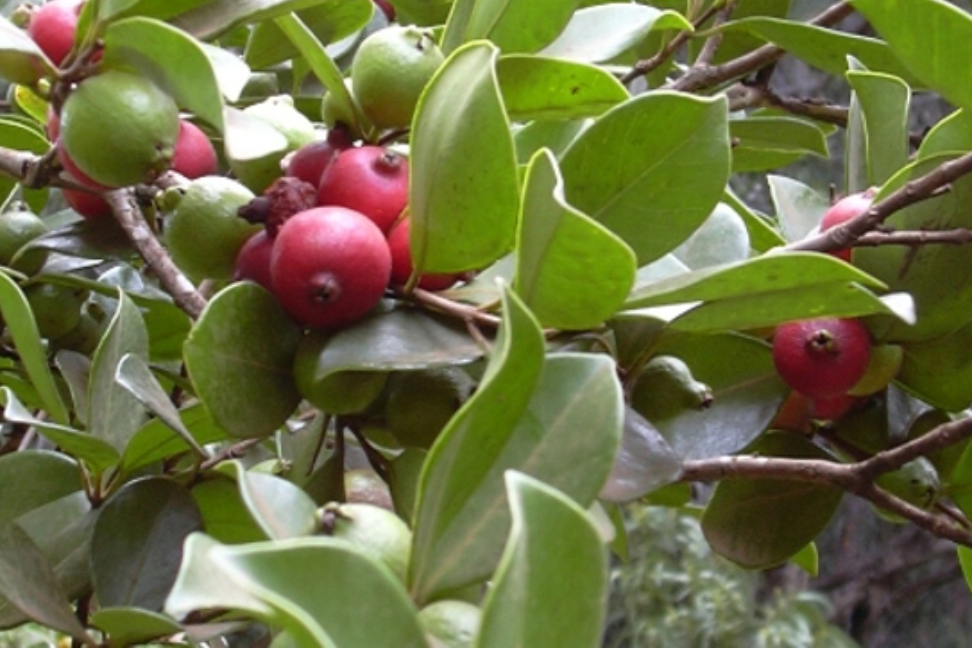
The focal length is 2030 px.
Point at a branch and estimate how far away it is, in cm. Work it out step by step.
Pixel: (154, 251)
Opposite edges: (111, 190), (197, 315)
Span in pixels = √((197 - 111)² + (315 - 190)²) = 152 px
True span ≈ 3.8 cm
Distance = focal length · true span / span in pixels = 2030 · 3.8 / 152 = 50.8 cm
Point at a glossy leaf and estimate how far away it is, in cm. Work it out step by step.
Pixel: (518, 437)
Opposite edges: (414, 591), (582, 355)
Span in pixels = √((582 - 414)² + (591 - 355)²) = 290 px
True span ≈ 5.5 cm
Distance = focal length · true span / span in pixels = 2030 · 5.5 / 290 = 38.5 cm
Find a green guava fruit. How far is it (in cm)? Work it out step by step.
Pixel: (120, 127)
Opposite edges: (65, 102), (172, 154)
Span in pixels = √((172 - 65)² + (154 - 102)²) = 119 px
True span ≈ 2.7 cm
Distance = focal length · true span / span in pixels = 2030 · 2.7 / 119 = 46.1 cm
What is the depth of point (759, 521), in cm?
54.6
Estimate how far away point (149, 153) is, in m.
0.45
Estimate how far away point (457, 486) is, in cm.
38.5
